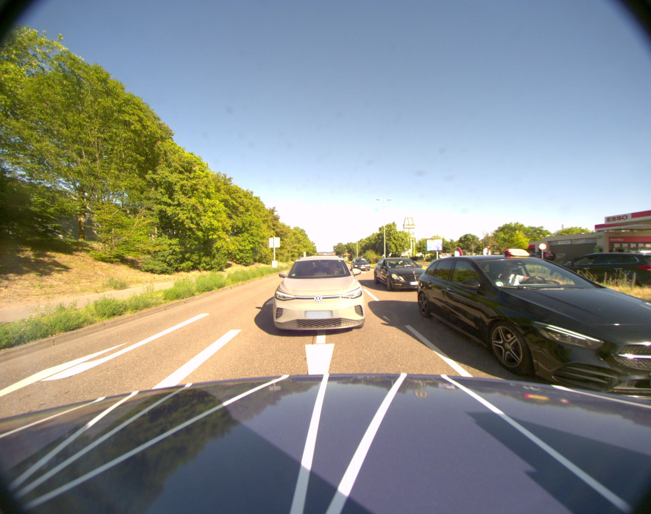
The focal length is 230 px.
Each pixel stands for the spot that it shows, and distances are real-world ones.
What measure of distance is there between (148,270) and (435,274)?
1606 cm

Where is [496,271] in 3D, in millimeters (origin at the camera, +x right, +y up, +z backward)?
(2936, -208, -3943)

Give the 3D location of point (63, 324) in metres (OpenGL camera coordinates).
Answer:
(-5.69, -1.40, -4.94)

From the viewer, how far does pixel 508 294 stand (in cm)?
436

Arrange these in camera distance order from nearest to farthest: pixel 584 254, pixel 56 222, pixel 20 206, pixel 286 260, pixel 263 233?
pixel 20 206 → pixel 56 222 → pixel 263 233 → pixel 584 254 → pixel 286 260

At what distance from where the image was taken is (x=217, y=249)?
20215mm

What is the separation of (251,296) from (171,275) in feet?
28.3

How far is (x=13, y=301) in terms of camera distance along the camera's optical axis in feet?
24.6

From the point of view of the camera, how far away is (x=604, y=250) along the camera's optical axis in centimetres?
3436

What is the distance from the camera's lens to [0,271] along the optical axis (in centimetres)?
866

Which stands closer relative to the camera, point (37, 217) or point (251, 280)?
point (37, 217)

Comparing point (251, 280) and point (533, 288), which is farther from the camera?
point (251, 280)

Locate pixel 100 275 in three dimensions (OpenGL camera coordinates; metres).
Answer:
(-11.50, -0.83, -11.63)

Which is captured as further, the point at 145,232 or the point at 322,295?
the point at 145,232

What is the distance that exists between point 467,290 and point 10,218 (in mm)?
17134

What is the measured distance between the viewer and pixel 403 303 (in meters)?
7.97

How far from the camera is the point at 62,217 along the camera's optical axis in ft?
36.2

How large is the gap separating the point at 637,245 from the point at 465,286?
54156 millimetres

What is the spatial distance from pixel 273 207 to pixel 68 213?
35.9 metres

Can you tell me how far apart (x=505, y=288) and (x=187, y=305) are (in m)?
9.85

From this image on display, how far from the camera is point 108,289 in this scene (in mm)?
10354

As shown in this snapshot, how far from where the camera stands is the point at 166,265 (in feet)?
48.6

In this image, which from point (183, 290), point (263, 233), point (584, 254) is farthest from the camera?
point (584, 254)
